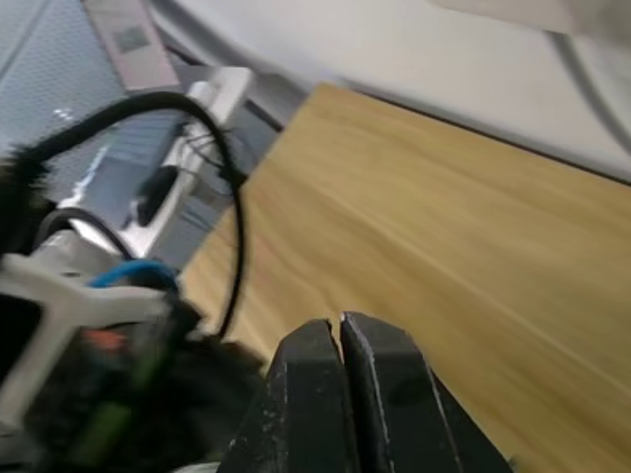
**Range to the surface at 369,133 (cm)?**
59.5 centimetres

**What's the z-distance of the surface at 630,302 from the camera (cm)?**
33.8 centimetres

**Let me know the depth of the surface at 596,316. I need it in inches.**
13.7 inches

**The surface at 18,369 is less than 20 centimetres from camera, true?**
yes

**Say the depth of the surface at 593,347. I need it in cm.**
34.0 centimetres

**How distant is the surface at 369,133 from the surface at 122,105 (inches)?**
17.2 inches

